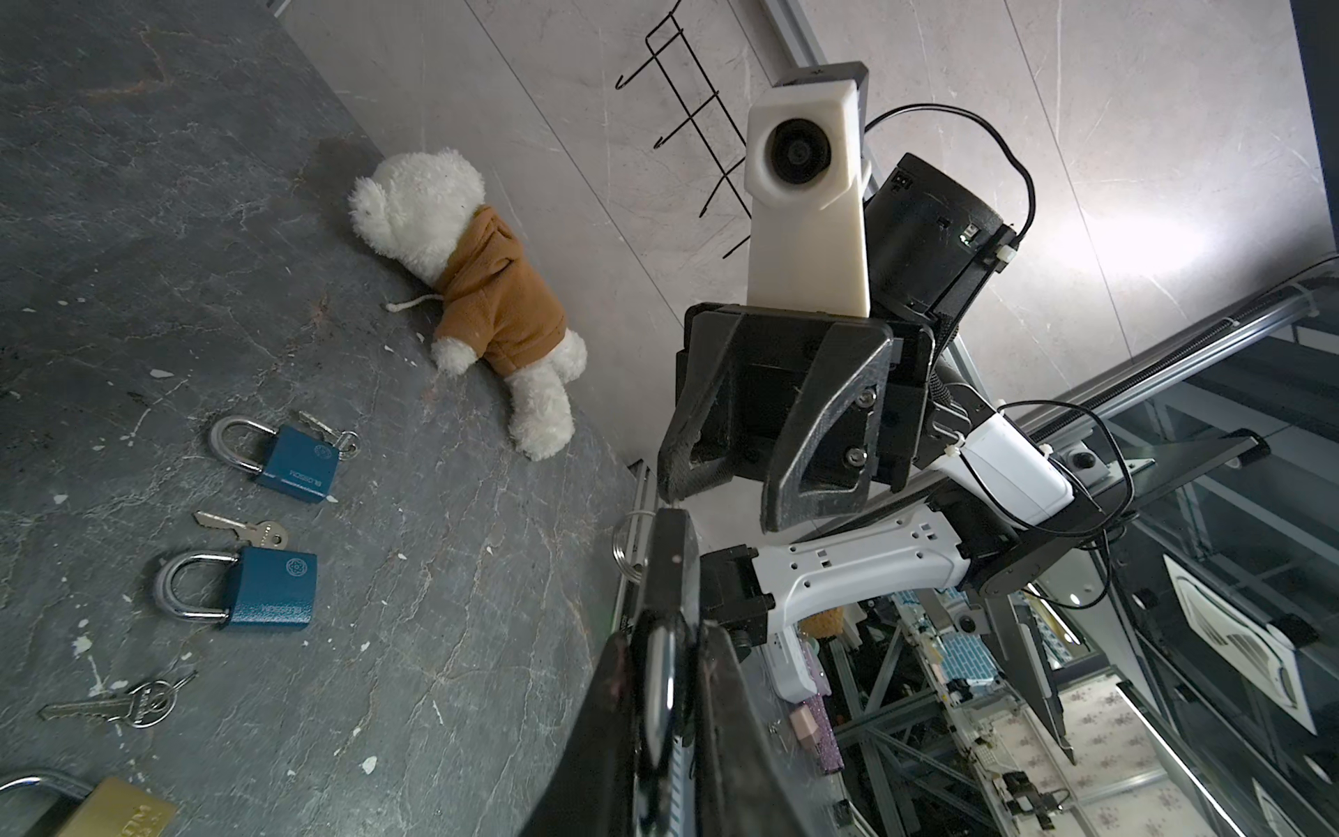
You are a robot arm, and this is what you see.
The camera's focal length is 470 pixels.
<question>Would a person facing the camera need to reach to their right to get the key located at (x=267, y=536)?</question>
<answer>yes</answer>
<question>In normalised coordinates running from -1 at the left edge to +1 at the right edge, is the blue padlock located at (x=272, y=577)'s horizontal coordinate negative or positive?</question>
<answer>negative</answer>
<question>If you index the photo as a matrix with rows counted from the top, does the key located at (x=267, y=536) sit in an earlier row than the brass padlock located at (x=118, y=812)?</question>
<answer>yes</answer>
